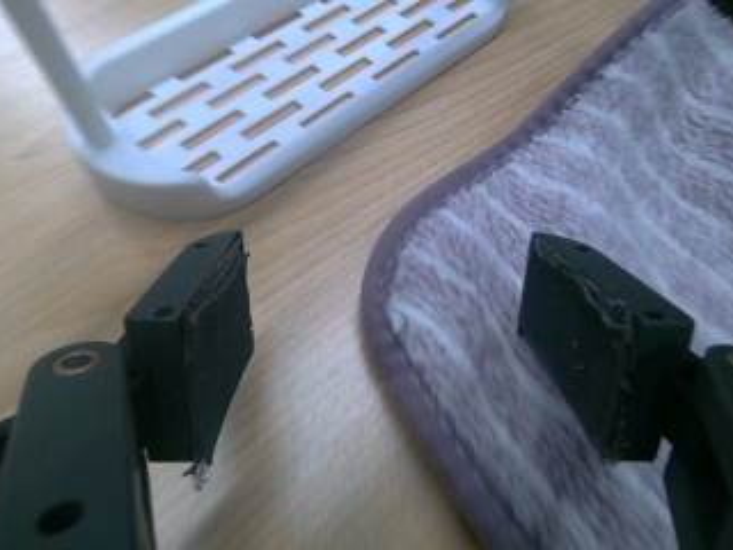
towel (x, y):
(651,173)
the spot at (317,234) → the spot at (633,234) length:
7.8 cm
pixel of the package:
can't see any package
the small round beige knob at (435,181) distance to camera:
not found
